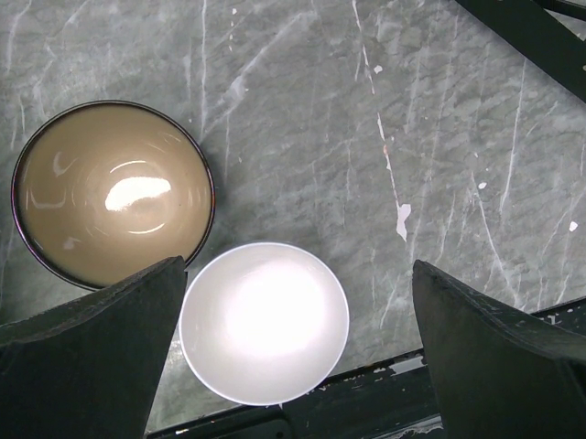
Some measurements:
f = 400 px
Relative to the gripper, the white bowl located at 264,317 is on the left.
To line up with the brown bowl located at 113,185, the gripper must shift left.
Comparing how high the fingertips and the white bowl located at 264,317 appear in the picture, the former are higher.
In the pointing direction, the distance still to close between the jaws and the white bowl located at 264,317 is 6.3 cm.
